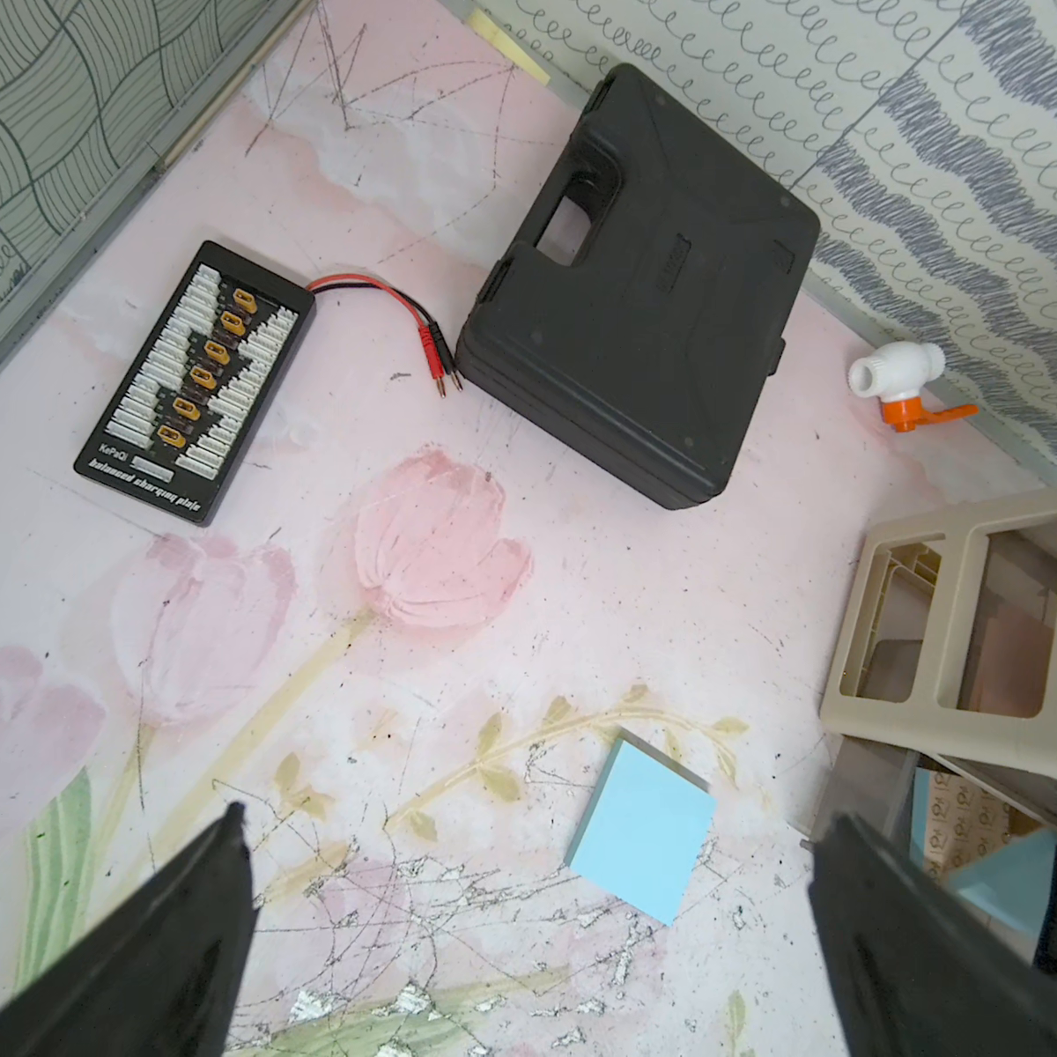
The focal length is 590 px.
- the flat black case at column 634, row 284 observed depth: 0.370 m
- measured distance the flat black case at column 634, row 284 to the black charging board at column 195, row 380: 0.261 m
- distance camera to the black charging board at column 195, row 380: 0.329 m
- the flat black case at column 634, row 284 - width: 0.188 m
